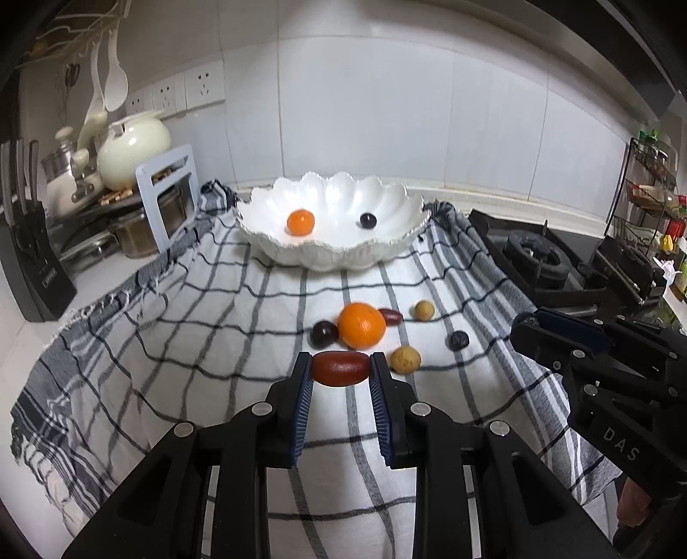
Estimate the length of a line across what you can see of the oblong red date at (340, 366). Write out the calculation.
Actual size ≈ 1.6 cm
Edge pixels: (340, 351), (340, 387)
Size in the image = 387 - 351 = 36 px
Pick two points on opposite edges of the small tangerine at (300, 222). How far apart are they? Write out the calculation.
Actual size ≈ 4.4 cm
Edge pixels: (286, 222), (314, 222)
Size in the image = 314 - 286 = 28 px
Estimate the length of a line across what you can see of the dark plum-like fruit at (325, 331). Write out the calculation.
Actual size ≈ 2.9 cm
Edge pixels: (309, 341), (337, 326)
Size in the image = √((337 - 309)² + (341 - 326)²) = 32 px
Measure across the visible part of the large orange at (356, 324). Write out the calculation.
Actual size ≈ 4.5 cm
Edge pixels: (339, 314), (381, 339)
Size in the image = √((381 - 339)² + (339 - 314)²) = 49 px
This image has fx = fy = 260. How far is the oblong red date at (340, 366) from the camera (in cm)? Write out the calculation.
Depth = focal length · actual size / size in the image = 260 · 1.6 / 36 = 11.6 cm
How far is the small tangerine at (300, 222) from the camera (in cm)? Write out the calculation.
Depth = focal length · actual size / size in the image = 260 · 4.4 / 28 = 40.9 cm
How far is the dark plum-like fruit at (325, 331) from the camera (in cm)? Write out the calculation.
Depth = focal length · actual size / size in the image = 260 · 2.9 / 32 = 23.6 cm
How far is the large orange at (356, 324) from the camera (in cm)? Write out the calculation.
Depth = focal length · actual size / size in the image = 260 · 4.5 / 49 = 23.9 cm
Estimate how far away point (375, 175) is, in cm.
50.0
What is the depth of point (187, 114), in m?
0.376
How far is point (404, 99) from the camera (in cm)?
39.3
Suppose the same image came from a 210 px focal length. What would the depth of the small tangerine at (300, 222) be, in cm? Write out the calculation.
Depth = focal length · actual size / size in the image = 210 · 4.4 / 28 = 33.0 cm
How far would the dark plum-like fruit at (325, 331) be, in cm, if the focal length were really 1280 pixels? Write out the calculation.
Depth = focal length · actual size / size in the image = 1280 · 2.9 / 32 = 116.0 cm
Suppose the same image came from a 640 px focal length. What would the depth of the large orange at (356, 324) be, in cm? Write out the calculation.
Depth = focal length · actual size / size in the image = 640 · 4.5 / 49 = 58.8 cm
